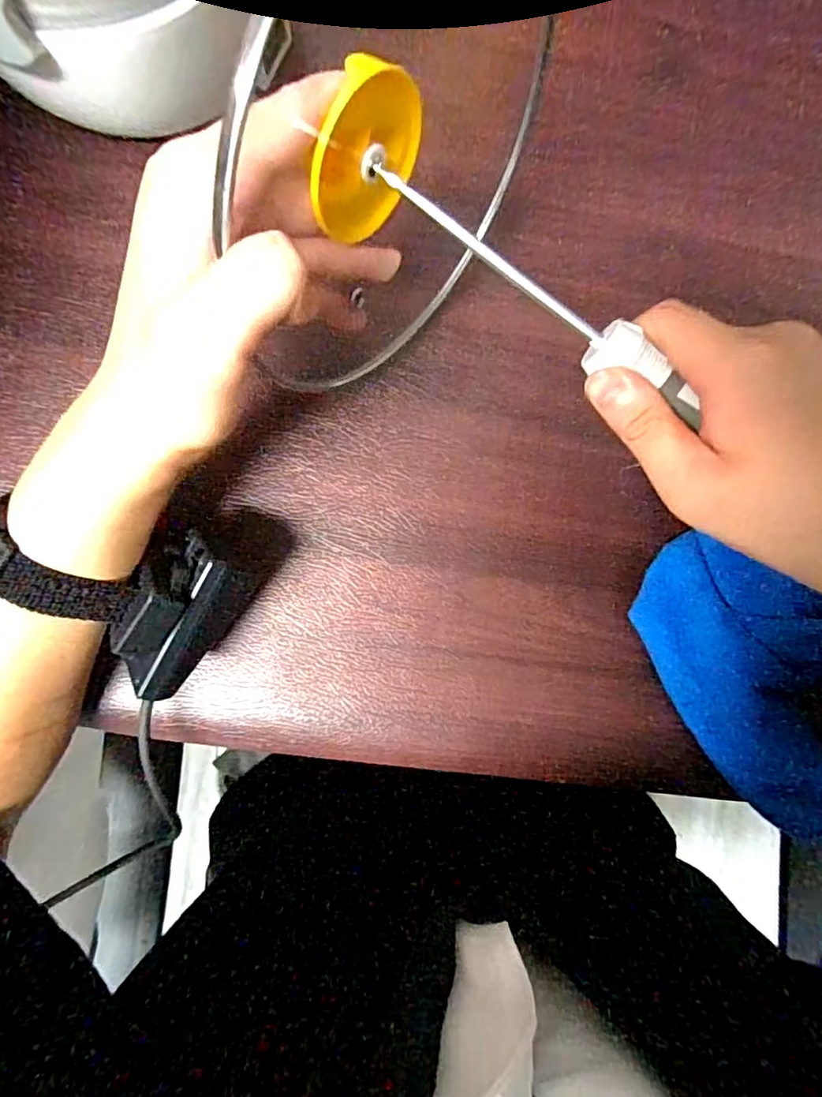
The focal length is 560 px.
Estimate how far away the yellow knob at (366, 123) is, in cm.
19.7
